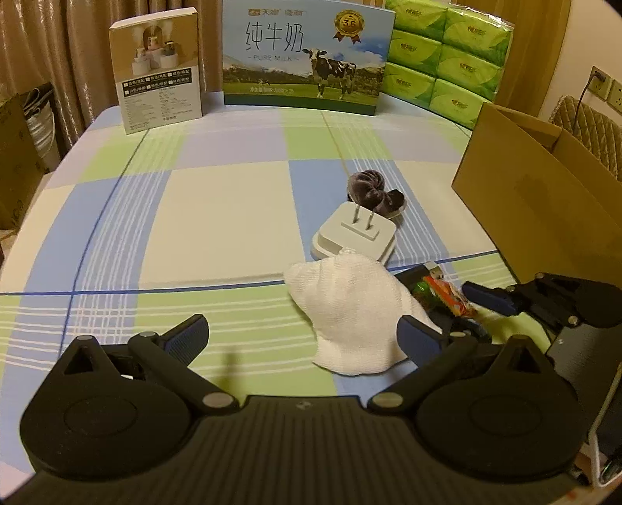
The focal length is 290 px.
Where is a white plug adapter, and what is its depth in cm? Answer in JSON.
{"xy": [356, 230], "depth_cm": 23.2}
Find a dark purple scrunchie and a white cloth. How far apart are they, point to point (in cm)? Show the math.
Dark purple scrunchie: pixel (373, 192), depth ≈ 25.7 cm
White cloth: pixel (352, 310), depth ≈ 17.1 cm
Offset across the image ≈ 9.5 cm
Depth offset = 25.7 - 17.1 = 8.6 cm
Distance = √(offset across the image² + depth offset²) = √(9.5² + 8.6²) = 12.8 cm
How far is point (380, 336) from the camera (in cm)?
17.2
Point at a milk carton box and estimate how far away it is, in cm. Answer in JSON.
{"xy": [306, 58], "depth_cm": 39.2}
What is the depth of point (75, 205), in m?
0.27
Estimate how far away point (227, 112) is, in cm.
43.3
